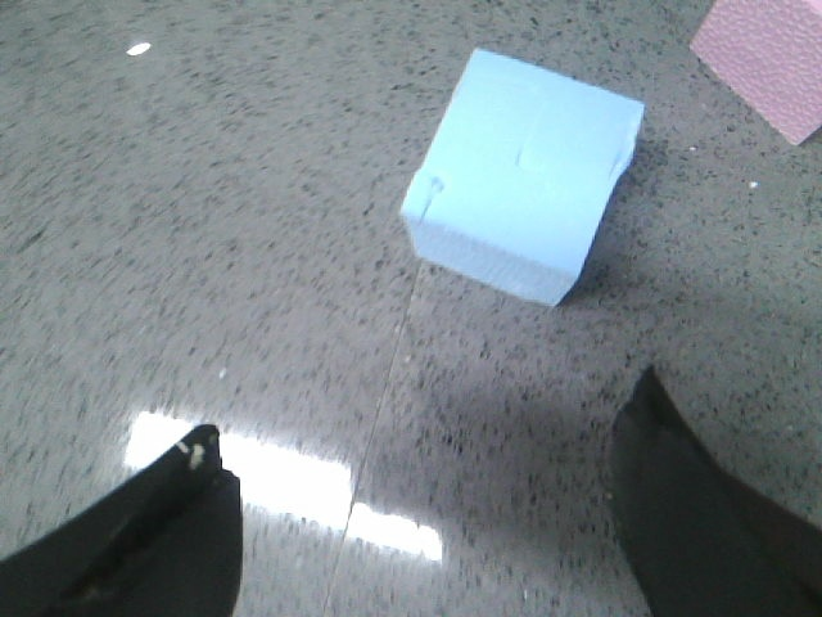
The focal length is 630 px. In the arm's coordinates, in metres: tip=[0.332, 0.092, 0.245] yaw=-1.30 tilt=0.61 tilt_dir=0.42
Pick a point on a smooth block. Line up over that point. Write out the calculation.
Smooth block: pixel (532, 148)
Going straight down, the gripper lands at: (457, 458)
Error right in the image ≈ 0.031 m
Error up in the image ≈ 0.095 m
Image right, in the arm's axes = (cos(yaw), sin(yaw)) = (cos(-1.30), sin(-1.30)) = (0.267, -0.964)
Image up, in the arm's axes = (-sin(yaw), cos(yaw)) = (0.964, 0.267)
Move = error right × image right + error up × image up = 0.031 × (0.267, -0.964) + 0.095 × (0.964, 0.267) = (0.100, -0.005) m
Target = tip + move = (0.332, 0.092) + (0.100, -0.005) = (0.432, 0.087) m
Distance to move = √(0.100² + (-0.005)²) = 0.100 m
Lined up to begin with (within 0.02 m)? 0.100 ≥ 0.02, so no
